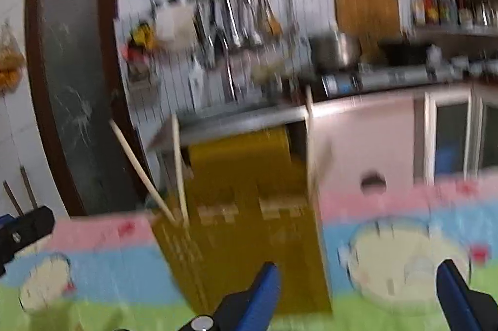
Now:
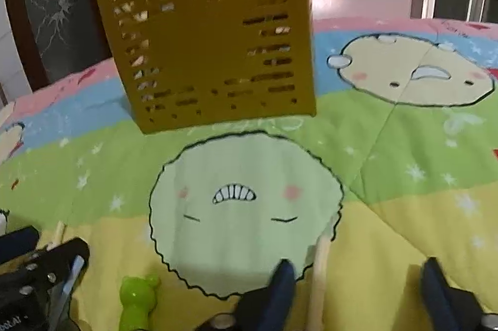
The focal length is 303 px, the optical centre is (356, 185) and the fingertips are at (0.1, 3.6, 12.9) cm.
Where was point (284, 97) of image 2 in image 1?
[306, 299]
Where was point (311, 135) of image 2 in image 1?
out of view
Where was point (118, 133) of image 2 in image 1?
[177, 313]
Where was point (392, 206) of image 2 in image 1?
out of view
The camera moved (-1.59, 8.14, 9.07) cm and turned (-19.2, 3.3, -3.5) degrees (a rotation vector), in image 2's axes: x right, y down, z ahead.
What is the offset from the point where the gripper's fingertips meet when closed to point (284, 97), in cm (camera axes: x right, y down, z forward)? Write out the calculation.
In image 1: (306, 299)
Lens distortion: too large to triangulate
Depth by eye ≈ 20.1 cm
Right of the camera ≈ -5.0 cm
Down from the camera ≈ -6.1 cm
Offset = (right, down, depth) - fingertips = (-5.0, -6.1, 20.1) - (0.1, 3.6, 12.9) = (-5.1, -9.7, 7.2) cm
Between the fingers? no
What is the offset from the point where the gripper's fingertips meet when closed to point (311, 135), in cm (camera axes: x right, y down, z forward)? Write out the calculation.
In image 1: out of view, so can't triangulate
Depth by eye ≈ 19.1 cm
Right of the camera = (x - centre x) · depth / focal length = (311 - 356) · 19.1 / 303 = -2.8 cm
Down from the camera = (y - centre y) · depth / focal length = (135 - 185) · 19.1 / 303 = -3.2 cm
Offset = (right, down, depth) - fingertips = (-2.8, -3.2, 19.1) - (0.1, 3.6, 12.9) = (-2.9, -6.8, 6.2) cm
Between the fingers? no
